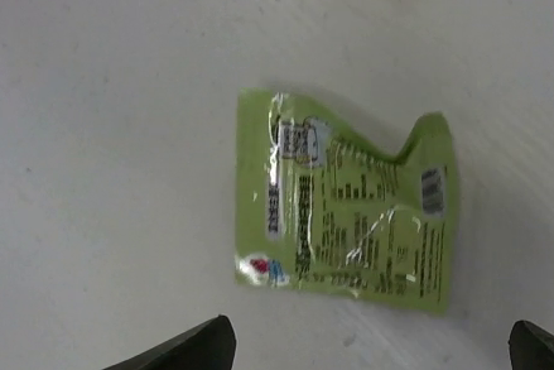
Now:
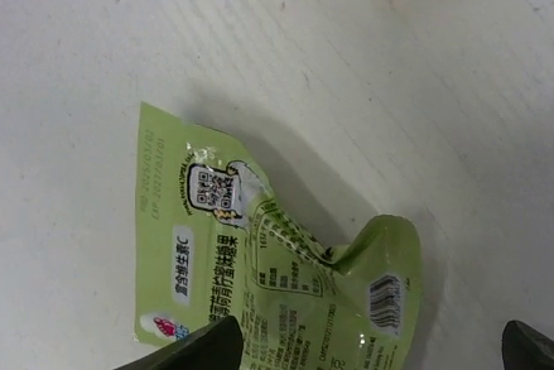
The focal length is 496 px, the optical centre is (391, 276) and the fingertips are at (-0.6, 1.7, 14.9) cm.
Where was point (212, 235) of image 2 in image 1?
[295, 178]
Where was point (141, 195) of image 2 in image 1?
[241, 158]
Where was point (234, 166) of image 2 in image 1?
[308, 121]
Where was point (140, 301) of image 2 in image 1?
[239, 248]
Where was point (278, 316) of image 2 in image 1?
[353, 223]
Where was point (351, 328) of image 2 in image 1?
[409, 219]
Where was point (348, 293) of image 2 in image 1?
[407, 185]
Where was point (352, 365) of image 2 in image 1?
[413, 248]
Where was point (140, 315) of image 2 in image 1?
[240, 260]
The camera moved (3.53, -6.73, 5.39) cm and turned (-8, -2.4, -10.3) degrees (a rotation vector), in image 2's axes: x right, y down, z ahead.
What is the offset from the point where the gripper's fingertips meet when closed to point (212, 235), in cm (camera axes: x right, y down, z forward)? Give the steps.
Match in image 1: (295, 178)
Lens distortion: small
With the camera's turn undone = (295, 178) rotated by (8, 2.4, 10.3) degrees = (339, 90)
Shift in y = 90 - 235 = -145 px
Pixels from centre = 90 - 276 = -186 px
Depth = (focal length · move down - pixels from centre · move ahead) / shift = (496 · (-6.73) - (-186) · 5.39) / (-145) = (-3338.08 - (-1002.54)) / (-145) = -2335.54 / (-145) = 16.1 cm
Right of the camera = (x - centre x) · depth / focal length = (212 - 391) · 16.1 / 496 = -5.8 cm
Down from the camera = (y - centre y) · depth / focal length = (235 - 276) · 16.1 / 496 = -1.3 cm
Offset = (right, down, depth) - fingertips = (-5.8, -1.3, 16.1) - (-0.6, 1.7, 14.9) = (-5.2, -3.0, 1.2) cm
Would the fingertips close on that exact spot? no
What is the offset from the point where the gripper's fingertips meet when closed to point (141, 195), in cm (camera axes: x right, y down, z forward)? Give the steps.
Match in image 1: (241, 158)
Lens distortion: small
With the camera's turn undone = (241, 158) rotated by (8, 2.4, 10.3) degrees = (287, 59)
Shift in x = 287 - 141 = 146 px
Pixels from centre = 287 - 391 = -104 px
Depth = (focal length · move right - pixels from centre · move ahead) / shift = (496 · 3.53 - (-104) · 5.39) / 146 = (1750.88 - (-560.56)) / 146 = 2311.44 / 146 = 15.8 cm
Right of the camera = (x - centre x) · depth / focal length = (141 - 391) · 15.8 / 496 = -8.0 cm
Down from the camera = (y - centre y) · depth / focal length = (195 - 276) · 15.8 / 496 = -2.6 cm
Offset = (right, down, depth) - fingertips = (-8.0, -2.6, 15.8) - (-0.6, 1.7, 14.9) = (-7.4, -4.3, 0.9) cm
Would the fingertips close on that exact spot? no
